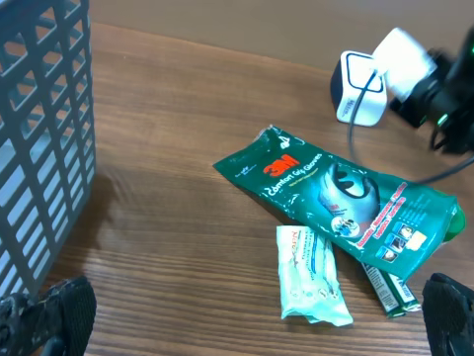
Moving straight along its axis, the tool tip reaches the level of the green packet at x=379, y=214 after 24.8 centimetres.
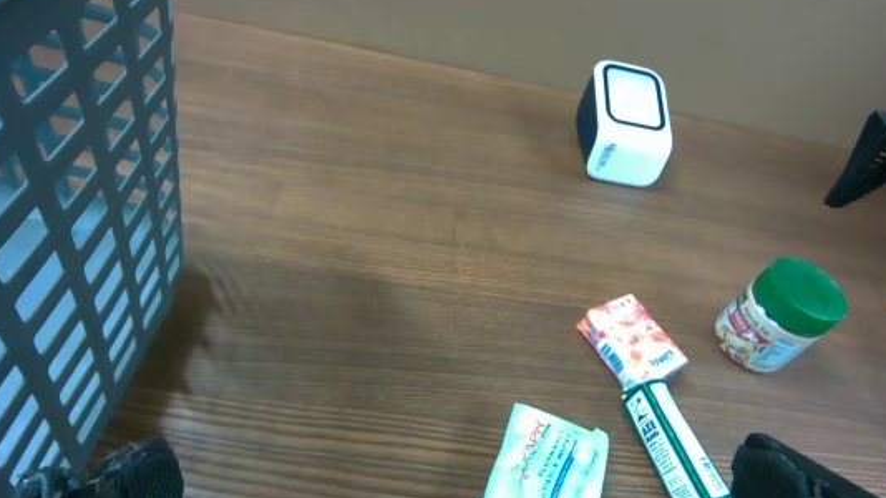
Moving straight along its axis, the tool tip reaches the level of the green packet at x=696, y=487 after 18.7 centimetres.
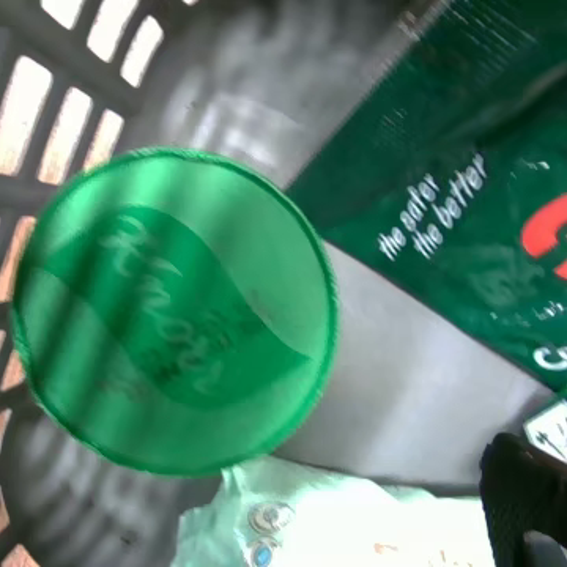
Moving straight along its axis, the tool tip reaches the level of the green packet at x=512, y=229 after 7.6 centimetres.
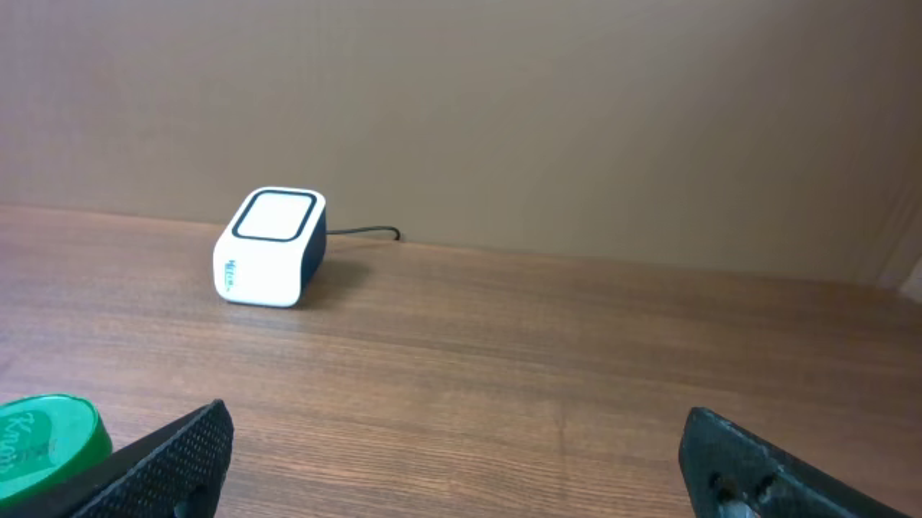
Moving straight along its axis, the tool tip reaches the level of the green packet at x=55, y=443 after 8.0 centimetres.
